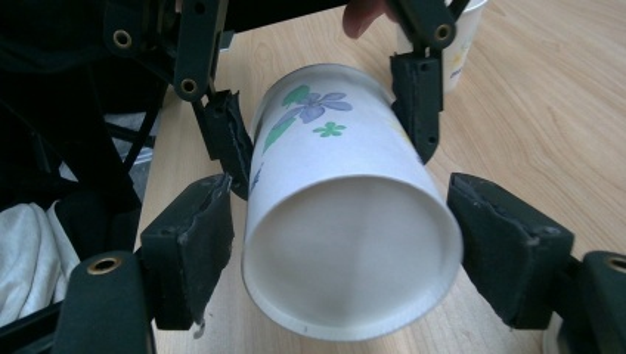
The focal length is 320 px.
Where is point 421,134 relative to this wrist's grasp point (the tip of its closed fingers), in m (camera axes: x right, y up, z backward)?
(0.033, 0.022, -0.009)

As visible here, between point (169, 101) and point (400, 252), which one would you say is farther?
point (169, 101)

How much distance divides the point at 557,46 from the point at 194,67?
360mm

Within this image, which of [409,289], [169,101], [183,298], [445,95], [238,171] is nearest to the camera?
[183,298]

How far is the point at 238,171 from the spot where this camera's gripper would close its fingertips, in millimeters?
40

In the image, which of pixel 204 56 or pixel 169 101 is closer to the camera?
pixel 204 56

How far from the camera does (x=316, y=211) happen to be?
0.077m

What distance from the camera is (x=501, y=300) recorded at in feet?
0.240

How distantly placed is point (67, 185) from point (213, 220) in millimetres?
331

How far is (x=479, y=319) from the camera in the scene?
0.176 m

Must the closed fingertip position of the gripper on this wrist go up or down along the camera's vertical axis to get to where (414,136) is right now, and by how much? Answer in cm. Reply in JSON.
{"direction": "up", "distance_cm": 2.2}

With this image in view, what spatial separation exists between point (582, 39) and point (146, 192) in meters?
0.437

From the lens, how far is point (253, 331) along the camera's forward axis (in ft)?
0.631

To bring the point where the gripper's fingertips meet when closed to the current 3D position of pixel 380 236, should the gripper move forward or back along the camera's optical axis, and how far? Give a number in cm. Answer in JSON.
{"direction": "back", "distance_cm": 3.1}

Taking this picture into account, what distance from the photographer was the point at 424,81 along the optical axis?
112 millimetres

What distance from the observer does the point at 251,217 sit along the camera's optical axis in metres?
0.081

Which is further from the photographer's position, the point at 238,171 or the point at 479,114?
the point at 479,114

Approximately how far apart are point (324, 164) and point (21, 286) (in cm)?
24.1

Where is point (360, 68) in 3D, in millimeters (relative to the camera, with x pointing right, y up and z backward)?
(52, 116, -342)

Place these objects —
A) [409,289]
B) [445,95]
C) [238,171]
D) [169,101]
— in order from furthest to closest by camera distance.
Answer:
[169,101] > [445,95] > [238,171] > [409,289]

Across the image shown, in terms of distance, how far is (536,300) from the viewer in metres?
0.067

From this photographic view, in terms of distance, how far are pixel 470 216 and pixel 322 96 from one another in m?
0.059

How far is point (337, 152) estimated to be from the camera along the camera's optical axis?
0.080m

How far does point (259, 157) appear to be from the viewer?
102 mm

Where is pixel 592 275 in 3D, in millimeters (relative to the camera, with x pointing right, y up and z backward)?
(51, -18, -58)

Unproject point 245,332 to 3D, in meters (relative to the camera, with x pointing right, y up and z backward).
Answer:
(-0.040, -0.094, -0.193)

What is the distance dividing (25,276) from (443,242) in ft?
0.861
